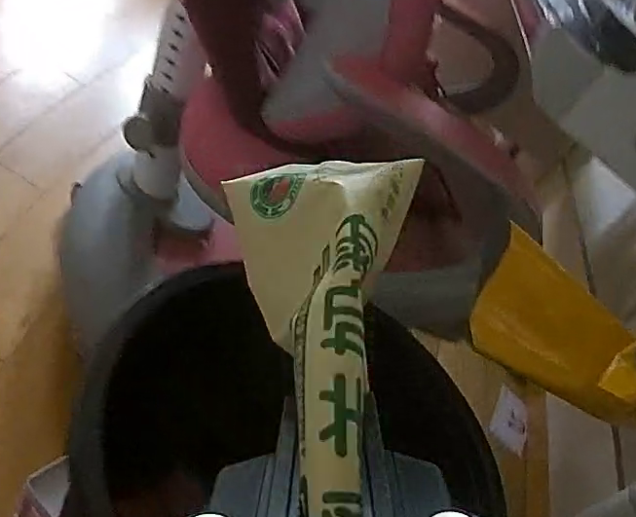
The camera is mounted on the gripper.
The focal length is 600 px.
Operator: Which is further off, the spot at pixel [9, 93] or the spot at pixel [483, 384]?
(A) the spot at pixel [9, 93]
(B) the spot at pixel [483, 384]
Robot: (B) the spot at pixel [483, 384]
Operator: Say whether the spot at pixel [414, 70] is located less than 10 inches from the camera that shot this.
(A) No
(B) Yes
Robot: (A) No
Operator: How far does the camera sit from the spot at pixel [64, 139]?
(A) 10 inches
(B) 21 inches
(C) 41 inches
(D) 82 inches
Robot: (C) 41 inches
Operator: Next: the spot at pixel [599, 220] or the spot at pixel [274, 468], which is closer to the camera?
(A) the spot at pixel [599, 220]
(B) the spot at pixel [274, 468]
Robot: (B) the spot at pixel [274, 468]
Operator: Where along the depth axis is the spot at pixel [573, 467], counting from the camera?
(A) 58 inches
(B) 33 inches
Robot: (B) 33 inches
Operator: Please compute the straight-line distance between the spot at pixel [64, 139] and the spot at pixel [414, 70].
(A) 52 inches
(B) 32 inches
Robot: (B) 32 inches
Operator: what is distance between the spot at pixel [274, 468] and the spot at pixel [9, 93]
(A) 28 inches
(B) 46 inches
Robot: (B) 46 inches
